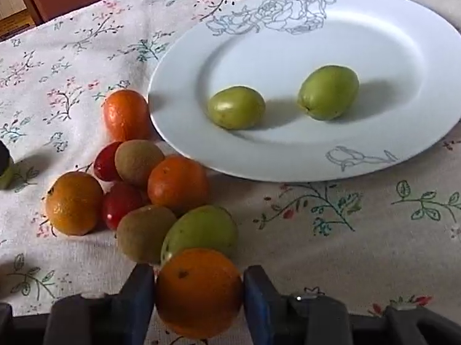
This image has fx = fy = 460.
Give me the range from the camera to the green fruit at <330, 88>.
23.1 centimeters

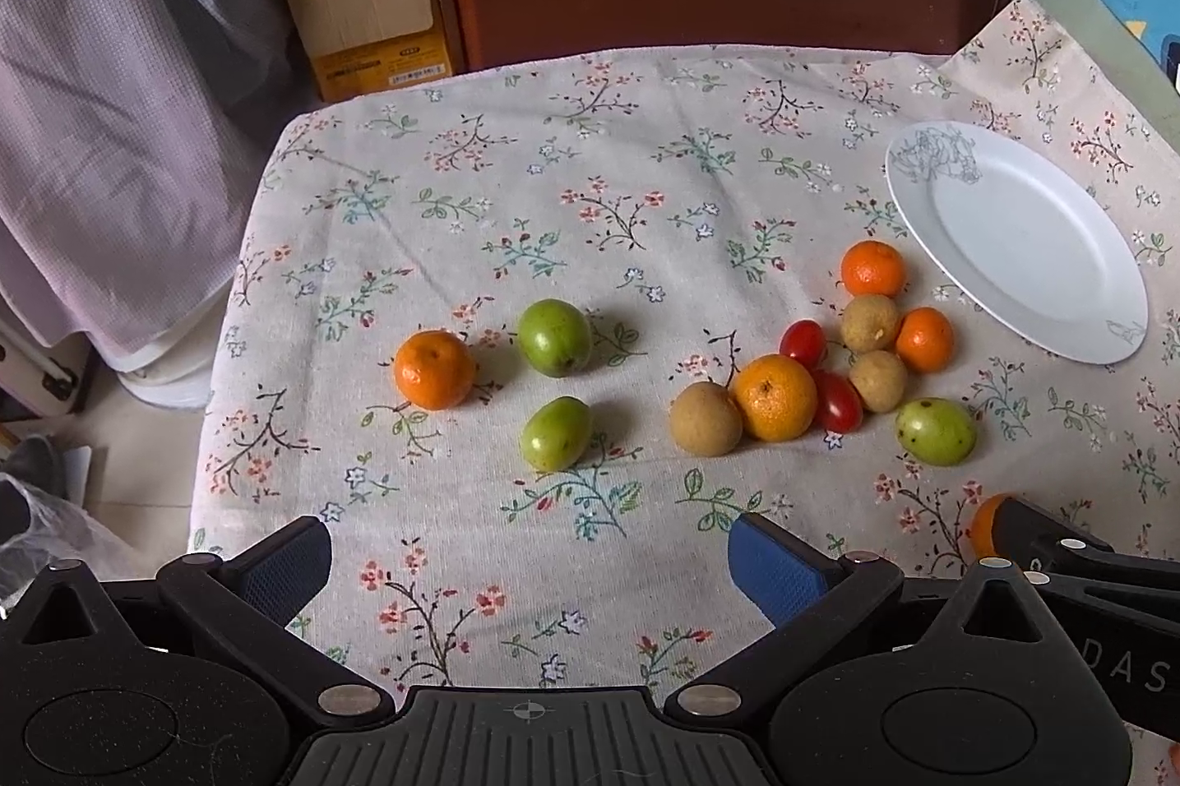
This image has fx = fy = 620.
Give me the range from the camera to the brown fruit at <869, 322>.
24.1 centimeters

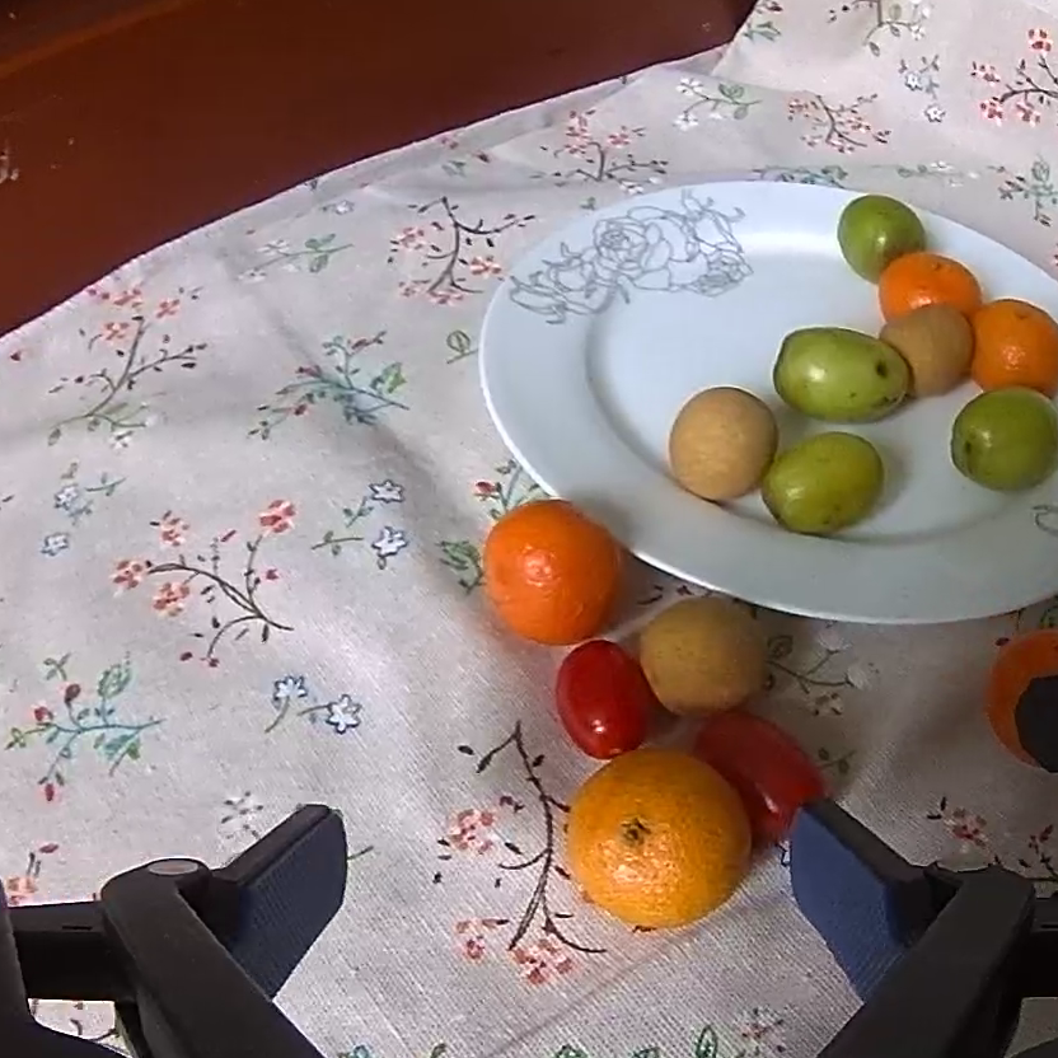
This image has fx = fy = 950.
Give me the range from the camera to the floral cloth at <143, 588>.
23.9 centimeters

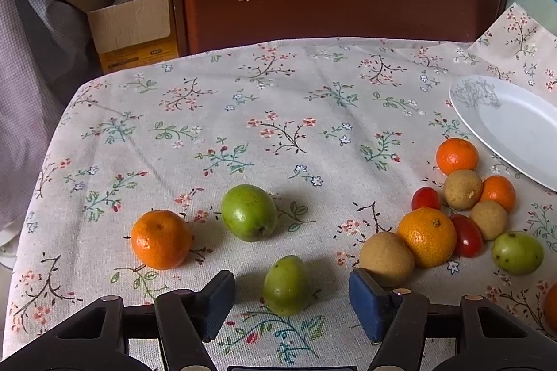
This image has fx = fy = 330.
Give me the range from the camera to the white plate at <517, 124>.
29.2 centimeters

